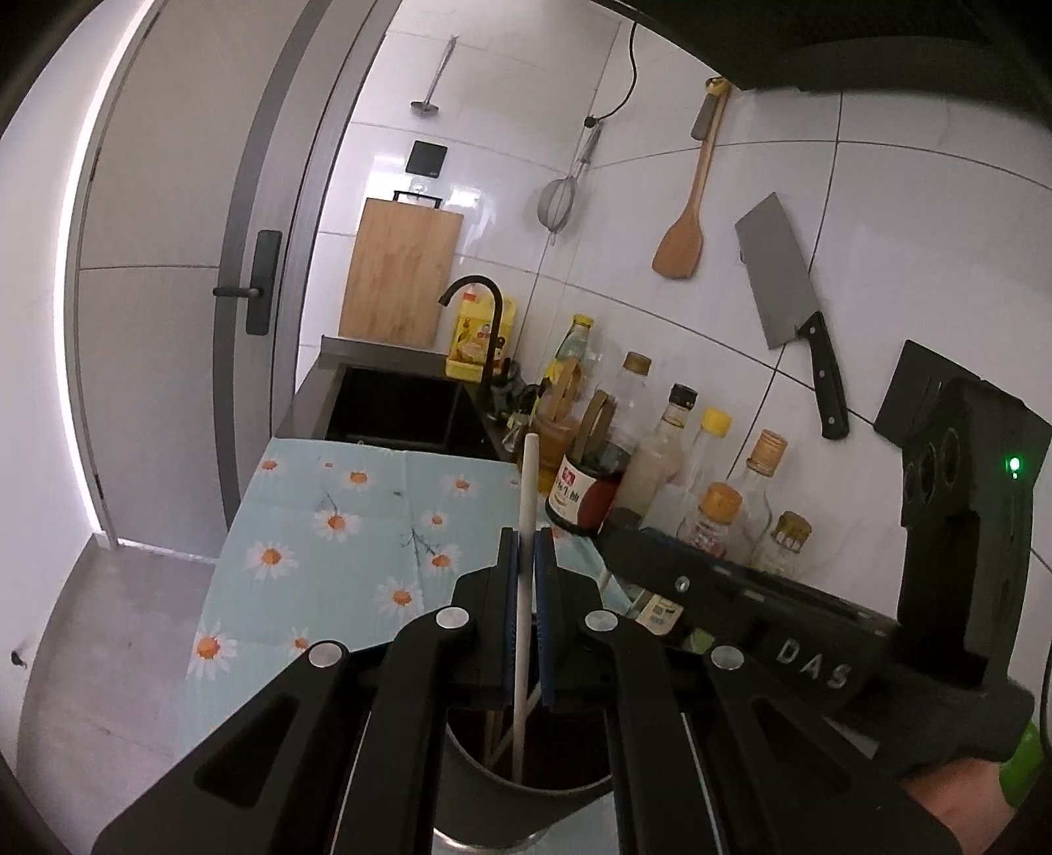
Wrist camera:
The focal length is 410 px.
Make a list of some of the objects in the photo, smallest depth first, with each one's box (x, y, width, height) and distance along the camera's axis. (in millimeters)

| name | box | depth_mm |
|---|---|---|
| glass bottle | [727, 429, 61, 135] | 336 |
| cleaver knife | [736, 193, 113, 247] | 352 |
| glass bottle | [640, 408, 92, 128] | 433 |
| glass bottle | [612, 383, 85, 133] | 464 |
| wooden spatula | [652, 78, 78, 202] | 525 |
| glass bottle | [546, 352, 107, 184] | 532 |
| glass bottle | [533, 356, 50, 139] | 621 |
| glass bottle | [543, 314, 51, 70] | 693 |
| metal ladle | [411, 36, 47, 82] | 723 |
| wooden cutting board | [339, 198, 124, 151] | 911 |
| black sink | [325, 367, 175, 93] | 1007 |
| yellow package | [446, 291, 70, 91] | 1015 |

